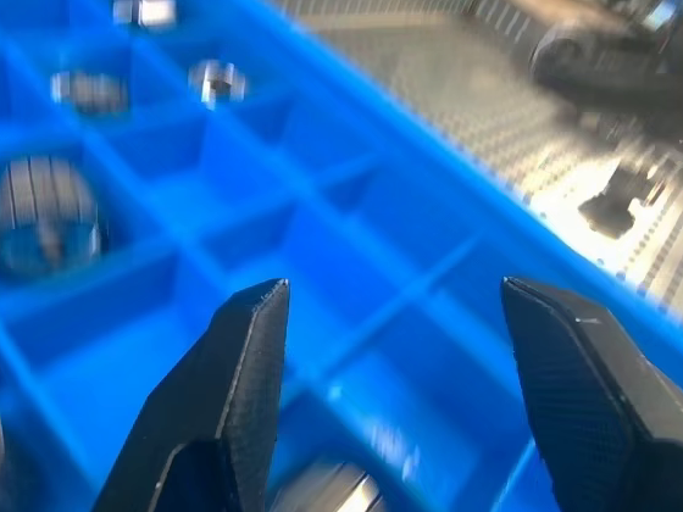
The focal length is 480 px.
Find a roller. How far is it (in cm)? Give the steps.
Position in the image: (323, 507)
Edge pixels: (275, 500), (384, 500)
Apparent span = 384 - 275 = 109 px
True span: about 2.6 cm
Depth = focal length * true span / apparent span = 480 * 2.6 / 109 = 11.4 cm
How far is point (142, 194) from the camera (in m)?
0.146
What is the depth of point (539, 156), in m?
0.366
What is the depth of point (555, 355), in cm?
7.7
